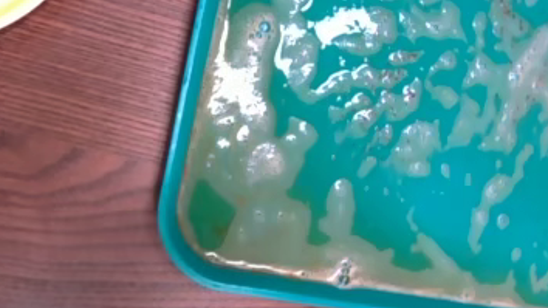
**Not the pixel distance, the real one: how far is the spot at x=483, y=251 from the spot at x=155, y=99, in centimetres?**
24.3 centimetres

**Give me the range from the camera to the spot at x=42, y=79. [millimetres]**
270 millimetres

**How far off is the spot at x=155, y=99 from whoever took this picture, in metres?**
0.287 metres

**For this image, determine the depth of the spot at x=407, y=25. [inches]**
12.5 inches

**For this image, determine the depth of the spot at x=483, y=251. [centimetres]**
35.0 centimetres

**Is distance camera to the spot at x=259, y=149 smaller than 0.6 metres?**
yes

